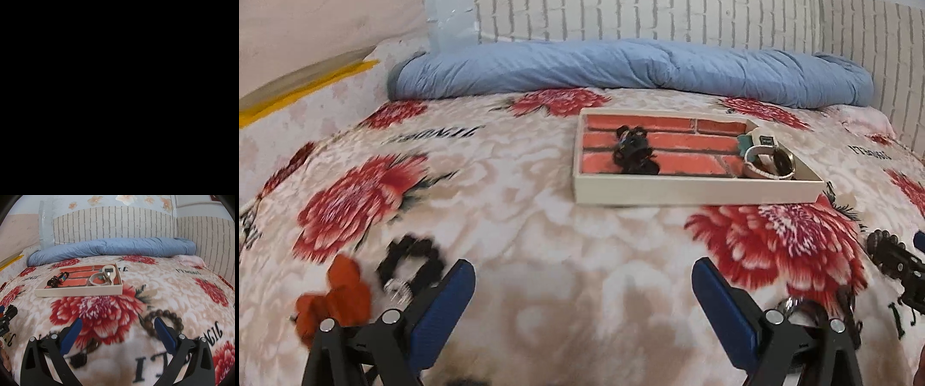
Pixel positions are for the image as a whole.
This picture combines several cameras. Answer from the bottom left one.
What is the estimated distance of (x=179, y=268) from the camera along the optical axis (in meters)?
0.526

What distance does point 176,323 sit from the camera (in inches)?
6.74

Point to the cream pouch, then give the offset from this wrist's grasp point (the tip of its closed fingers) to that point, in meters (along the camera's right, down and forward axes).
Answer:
(109, 271), offset (-0.033, -0.114, 0.218)

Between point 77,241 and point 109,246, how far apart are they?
634 millimetres

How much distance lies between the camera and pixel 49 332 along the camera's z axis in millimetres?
150

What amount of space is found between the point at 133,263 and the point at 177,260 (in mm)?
525

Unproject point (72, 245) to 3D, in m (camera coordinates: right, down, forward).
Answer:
(-0.439, -0.448, 0.722)

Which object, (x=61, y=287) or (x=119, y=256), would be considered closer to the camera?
(x=61, y=287)

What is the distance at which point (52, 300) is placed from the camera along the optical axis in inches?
9.57

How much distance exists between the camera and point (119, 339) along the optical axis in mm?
159

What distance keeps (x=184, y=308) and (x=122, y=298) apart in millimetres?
192

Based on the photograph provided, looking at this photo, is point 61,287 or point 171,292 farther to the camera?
point 61,287

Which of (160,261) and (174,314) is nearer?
(174,314)

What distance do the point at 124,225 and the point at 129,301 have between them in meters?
1.131

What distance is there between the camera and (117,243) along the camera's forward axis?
2.418ft

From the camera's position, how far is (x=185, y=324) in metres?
0.165

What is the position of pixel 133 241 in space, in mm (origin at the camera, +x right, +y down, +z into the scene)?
(154, -480, 761)

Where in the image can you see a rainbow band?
[64, 277]

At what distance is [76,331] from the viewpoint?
0.298 feet
